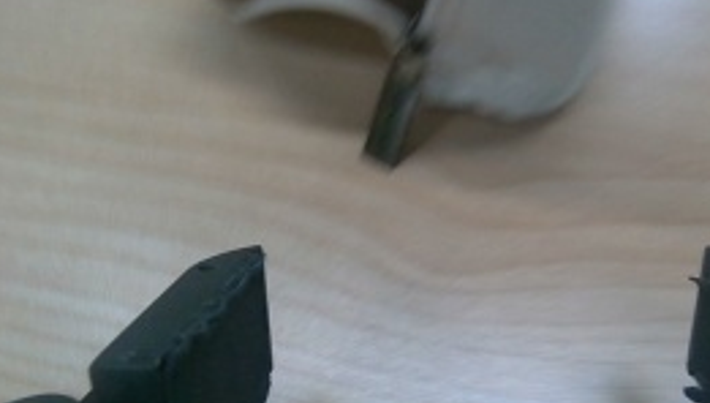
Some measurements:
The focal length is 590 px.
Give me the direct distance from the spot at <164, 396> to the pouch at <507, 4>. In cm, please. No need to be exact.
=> Approximately 10 cm
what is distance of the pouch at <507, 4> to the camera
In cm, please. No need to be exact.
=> Approximately 13 cm
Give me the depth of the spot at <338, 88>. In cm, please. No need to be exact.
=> Approximately 17 cm
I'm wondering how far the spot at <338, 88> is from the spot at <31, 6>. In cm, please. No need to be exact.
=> Approximately 11 cm
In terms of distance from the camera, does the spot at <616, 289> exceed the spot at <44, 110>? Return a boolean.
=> False
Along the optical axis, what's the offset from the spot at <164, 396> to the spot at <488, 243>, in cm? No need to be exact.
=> Approximately 7 cm
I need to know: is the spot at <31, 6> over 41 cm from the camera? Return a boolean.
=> False
